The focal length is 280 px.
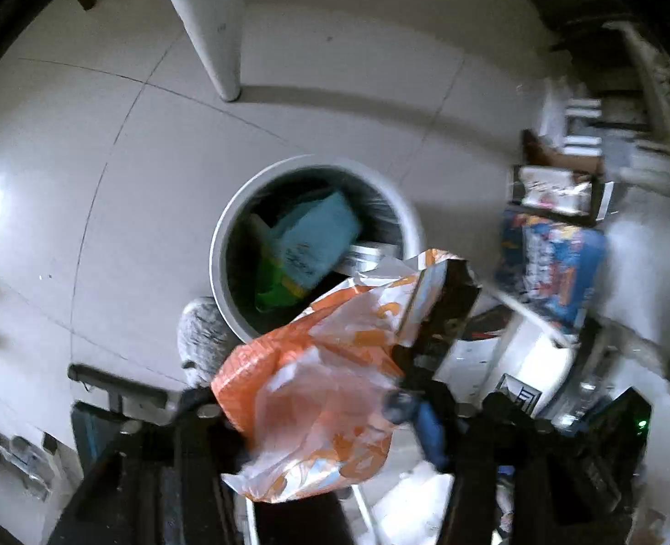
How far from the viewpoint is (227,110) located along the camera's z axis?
460 mm

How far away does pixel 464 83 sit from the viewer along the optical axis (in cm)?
58.5

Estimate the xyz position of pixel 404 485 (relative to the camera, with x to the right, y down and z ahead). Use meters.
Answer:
(0.331, 0.994, 0.980)

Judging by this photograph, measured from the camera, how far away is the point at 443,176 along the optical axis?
642mm

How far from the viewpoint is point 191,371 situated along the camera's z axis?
543 mm

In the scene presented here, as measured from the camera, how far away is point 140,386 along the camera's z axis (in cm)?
54.2

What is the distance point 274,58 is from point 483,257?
0.78m

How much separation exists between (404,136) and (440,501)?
52.40 inches

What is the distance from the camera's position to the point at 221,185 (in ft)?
1.65

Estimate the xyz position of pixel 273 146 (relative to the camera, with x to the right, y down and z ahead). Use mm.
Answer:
(-124, -257, 511)

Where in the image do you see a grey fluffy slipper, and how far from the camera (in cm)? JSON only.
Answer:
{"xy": [200, 338], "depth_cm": 52.2}

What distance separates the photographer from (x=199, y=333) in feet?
1.72

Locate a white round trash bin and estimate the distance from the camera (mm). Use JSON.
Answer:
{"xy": [223, 265], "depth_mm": 314}

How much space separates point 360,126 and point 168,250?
490 millimetres

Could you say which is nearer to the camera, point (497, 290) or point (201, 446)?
point (201, 446)

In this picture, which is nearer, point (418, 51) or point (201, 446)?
point (201, 446)

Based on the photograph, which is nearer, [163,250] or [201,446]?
[201,446]

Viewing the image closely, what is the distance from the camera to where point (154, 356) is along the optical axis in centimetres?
54.1

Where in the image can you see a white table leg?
[214,35]

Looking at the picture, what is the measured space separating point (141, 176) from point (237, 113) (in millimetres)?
236
